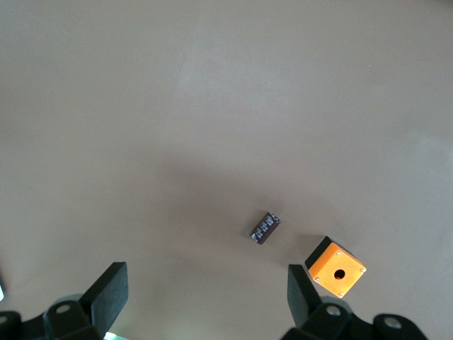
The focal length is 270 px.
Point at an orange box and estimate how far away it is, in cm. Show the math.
Location: (336, 266)
Opposite edges: (320, 284), (347, 251)
Span in the image = sqrt((347 - 320)^2 + (284 - 251)^2) = 43 px
Physical span ≈ 8.3 cm
Depth = focal length * physical span / span in the image = 270 * 8.3 / 43 = 52.1 cm
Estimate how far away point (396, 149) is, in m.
0.530
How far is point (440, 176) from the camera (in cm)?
53.8
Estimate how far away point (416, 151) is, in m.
0.530
